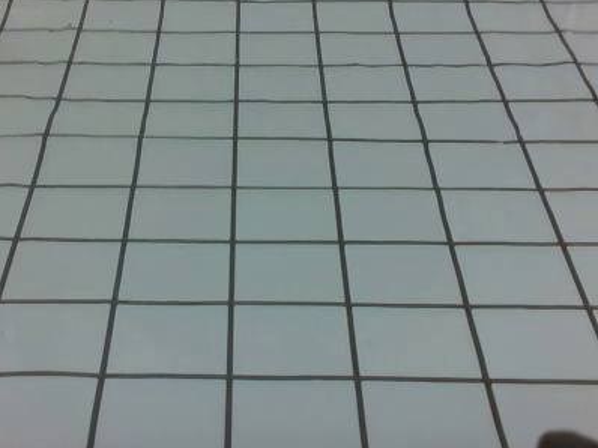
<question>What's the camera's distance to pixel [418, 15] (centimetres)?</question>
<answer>51.7 cm</answer>
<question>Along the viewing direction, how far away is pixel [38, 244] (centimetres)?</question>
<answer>35.4 cm</answer>
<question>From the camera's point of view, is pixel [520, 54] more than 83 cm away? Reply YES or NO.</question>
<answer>NO</answer>
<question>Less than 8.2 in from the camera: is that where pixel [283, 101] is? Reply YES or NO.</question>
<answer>NO</answer>
